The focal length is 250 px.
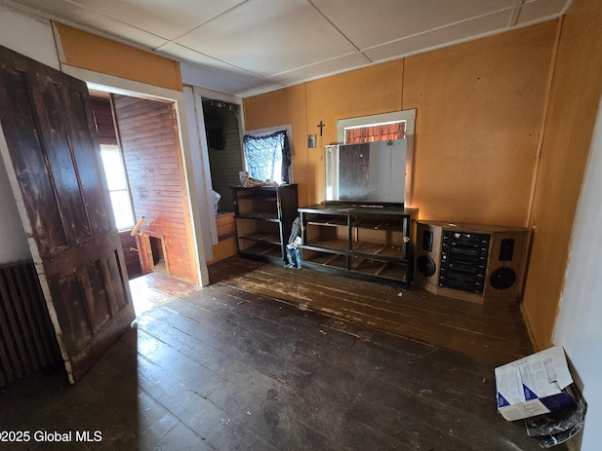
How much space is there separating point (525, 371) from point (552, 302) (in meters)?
0.52

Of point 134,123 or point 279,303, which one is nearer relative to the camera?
point 279,303

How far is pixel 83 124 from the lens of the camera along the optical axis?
200cm

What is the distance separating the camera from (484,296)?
2442 millimetres

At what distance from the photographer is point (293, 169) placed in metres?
3.83

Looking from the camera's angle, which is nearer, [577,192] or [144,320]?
[577,192]

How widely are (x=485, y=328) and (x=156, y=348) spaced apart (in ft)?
9.01

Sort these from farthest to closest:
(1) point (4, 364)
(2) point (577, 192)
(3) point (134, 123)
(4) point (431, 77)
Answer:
(3) point (134, 123), (4) point (431, 77), (1) point (4, 364), (2) point (577, 192)

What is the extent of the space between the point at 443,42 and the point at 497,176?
1.47 meters

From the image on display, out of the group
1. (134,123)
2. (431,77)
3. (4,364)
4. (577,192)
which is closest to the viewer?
(577,192)

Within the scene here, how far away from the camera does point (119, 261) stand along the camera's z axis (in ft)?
7.68

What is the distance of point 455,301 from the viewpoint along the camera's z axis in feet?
8.32

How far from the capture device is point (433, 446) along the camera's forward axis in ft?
4.10

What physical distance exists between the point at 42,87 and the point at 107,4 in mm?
726

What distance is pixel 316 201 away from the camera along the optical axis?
3741mm

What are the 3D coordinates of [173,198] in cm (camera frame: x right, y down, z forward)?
(-160, -34, 312)

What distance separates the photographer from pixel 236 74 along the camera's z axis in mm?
3134

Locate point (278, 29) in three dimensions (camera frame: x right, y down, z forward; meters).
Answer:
(-0.19, -1.67, 2.11)

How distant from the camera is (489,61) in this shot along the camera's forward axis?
2.39 metres

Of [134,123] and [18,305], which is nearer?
[18,305]

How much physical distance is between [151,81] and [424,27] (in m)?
2.63

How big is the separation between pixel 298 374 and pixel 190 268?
2.08 m

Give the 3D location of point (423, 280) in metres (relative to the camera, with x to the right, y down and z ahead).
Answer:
(1.40, 0.62, 2.82)
